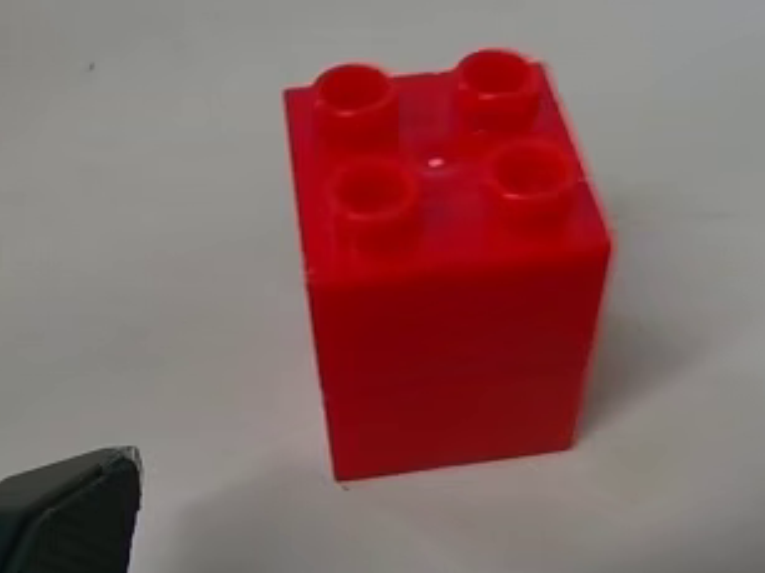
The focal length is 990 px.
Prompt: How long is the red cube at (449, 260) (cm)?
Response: 4.6

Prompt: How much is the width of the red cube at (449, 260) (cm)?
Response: 3.0

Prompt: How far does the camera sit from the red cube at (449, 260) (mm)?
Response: 97

